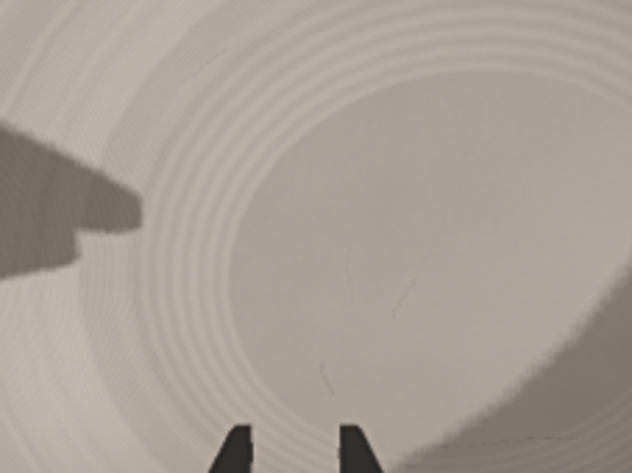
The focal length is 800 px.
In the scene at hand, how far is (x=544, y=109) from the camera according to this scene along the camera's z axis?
115 mm

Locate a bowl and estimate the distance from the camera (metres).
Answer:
(368, 182), 0.121 metres

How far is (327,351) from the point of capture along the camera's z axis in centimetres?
13.7

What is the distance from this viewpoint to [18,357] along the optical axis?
0.120 meters

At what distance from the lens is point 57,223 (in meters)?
0.114

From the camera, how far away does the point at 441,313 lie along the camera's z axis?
13.3 cm

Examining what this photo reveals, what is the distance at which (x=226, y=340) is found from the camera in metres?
0.135

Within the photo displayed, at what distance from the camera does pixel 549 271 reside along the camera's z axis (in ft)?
0.422

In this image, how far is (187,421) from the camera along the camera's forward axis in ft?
0.464
